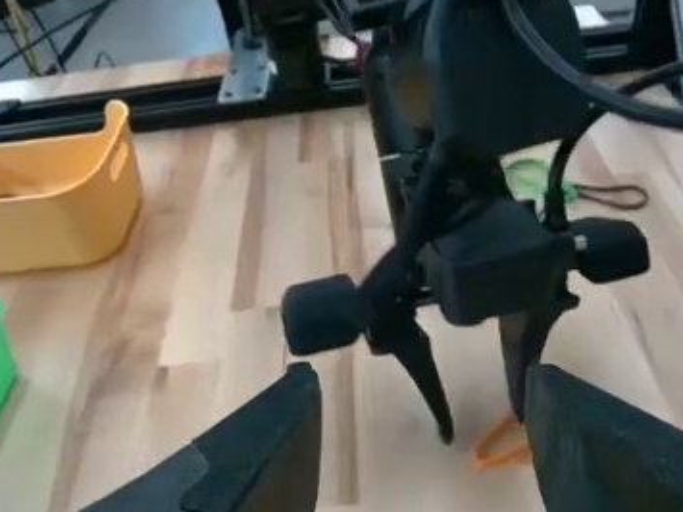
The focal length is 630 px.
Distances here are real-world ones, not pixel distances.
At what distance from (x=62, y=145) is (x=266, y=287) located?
252 mm

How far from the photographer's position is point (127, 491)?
0.208ft

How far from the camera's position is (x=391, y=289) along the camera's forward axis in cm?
30.1

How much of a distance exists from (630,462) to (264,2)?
1.891 feet

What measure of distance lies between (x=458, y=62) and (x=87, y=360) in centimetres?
33.3

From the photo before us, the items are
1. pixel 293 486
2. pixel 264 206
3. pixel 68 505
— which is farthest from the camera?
pixel 264 206

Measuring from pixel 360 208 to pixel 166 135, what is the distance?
25.4 centimetres

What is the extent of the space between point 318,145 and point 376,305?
328 millimetres

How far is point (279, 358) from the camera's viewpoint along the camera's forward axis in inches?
16.04

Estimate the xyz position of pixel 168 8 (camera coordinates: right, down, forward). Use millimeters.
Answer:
(-887, -1270, 3291)

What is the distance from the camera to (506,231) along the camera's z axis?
0.252m

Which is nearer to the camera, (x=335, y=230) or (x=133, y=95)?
(x=335, y=230)

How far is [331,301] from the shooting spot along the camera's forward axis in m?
0.299

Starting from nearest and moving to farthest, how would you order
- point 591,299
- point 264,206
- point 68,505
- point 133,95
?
point 68,505
point 591,299
point 264,206
point 133,95

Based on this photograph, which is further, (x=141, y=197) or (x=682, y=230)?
(x=141, y=197)

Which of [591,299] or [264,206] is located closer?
[591,299]

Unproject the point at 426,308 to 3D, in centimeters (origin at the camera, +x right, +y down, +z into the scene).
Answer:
(5.8, 3.6, 42.1)

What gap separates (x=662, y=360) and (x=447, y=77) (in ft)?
0.815

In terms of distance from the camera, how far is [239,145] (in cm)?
62.0

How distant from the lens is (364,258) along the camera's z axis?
0.469 m

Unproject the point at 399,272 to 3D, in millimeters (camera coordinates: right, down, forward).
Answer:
(28, 8, 299)

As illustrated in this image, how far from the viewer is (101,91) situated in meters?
0.718

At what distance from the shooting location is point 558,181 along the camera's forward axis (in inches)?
10.83
